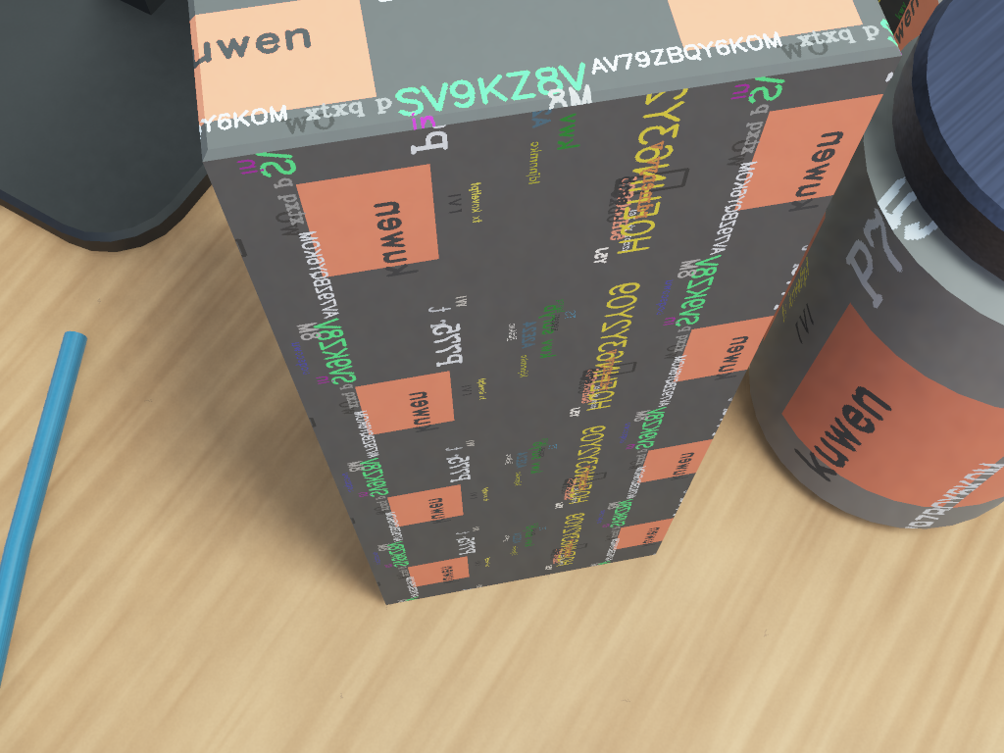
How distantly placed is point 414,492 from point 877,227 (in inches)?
4.18

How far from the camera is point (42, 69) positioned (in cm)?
35.8

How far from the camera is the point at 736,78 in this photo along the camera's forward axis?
0.12 m

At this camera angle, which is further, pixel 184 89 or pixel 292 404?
pixel 184 89

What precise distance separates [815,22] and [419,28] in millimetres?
43

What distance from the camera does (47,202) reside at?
335 millimetres

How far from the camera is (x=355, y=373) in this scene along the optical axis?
0.528ft

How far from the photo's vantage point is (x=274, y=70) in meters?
0.11

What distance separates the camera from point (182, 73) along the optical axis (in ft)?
1.17

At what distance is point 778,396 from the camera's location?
0.951 ft

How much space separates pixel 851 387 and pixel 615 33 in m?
0.16

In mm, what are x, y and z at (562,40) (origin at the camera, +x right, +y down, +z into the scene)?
(7, -36, 116)

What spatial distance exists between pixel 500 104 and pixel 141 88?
27.7cm

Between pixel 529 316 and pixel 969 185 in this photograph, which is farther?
pixel 969 185

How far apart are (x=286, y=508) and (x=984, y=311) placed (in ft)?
0.62

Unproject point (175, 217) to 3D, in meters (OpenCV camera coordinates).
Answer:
(-0.103, -0.050, 0.339)

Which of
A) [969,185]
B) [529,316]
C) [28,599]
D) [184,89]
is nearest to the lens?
[529,316]

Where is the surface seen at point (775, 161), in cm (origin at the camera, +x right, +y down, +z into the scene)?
(3.3, -2.6, 13.1)

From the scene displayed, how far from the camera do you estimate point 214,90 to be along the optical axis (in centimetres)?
11.3

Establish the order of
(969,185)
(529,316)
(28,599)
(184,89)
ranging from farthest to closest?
1. (184,89)
2. (28,599)
3. (969,185)
4. (529,316)

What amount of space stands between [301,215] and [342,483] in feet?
0.29

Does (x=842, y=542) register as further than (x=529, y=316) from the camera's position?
Yes

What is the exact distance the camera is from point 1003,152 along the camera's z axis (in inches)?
7.56
